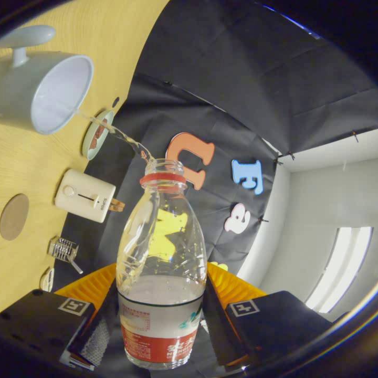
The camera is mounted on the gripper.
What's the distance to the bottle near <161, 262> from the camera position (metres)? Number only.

0.086

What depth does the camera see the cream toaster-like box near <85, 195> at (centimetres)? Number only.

38.6

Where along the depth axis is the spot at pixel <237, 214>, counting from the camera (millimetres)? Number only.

1228

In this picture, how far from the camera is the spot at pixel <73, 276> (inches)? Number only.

25.1

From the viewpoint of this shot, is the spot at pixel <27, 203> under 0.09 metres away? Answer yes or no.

No

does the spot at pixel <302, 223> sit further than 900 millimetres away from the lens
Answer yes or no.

Yes

